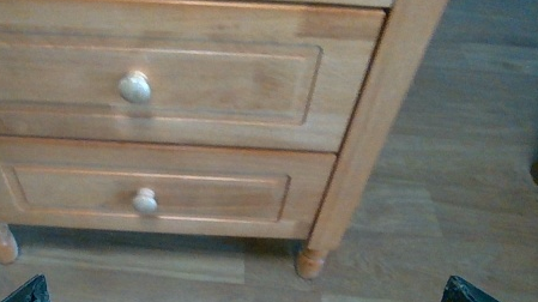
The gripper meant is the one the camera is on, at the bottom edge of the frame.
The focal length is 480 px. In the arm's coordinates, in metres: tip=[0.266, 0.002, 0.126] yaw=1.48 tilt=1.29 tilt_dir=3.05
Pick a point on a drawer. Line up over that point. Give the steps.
Drawer: pixel (132, 86)
Spot straight below the gripper: below the picture
Gap right in the picture ≈ -0.060 m
Gap up in the picture ≈ 0.261 m
Picture right, in the arm's axes = (cos(yaw), sin(yaw)) = (cos(1.48), sin(1.48)) = (0.091, 0.996)
Picture up, in the arm's axes = (-sin(yaw), cos(yaw)) = (-0.996, 0.091)
Move = gap right * picture right + gap up * picture up = -0.060 * (0.091, 0.996) + 0.261 * (-0.996, 0.091) = (-0.265, -0.036) m
New position = tip + move = (0.266, 0.002) + (-0.265, -0.036) = (0.001, -0.034) m
Distance to move = sqrt((-0.265)^2 + (-0.036)^2) = 0.267 m
Lined up to begin with (within 0.02 m)? 0.267 >= 0.02, so no
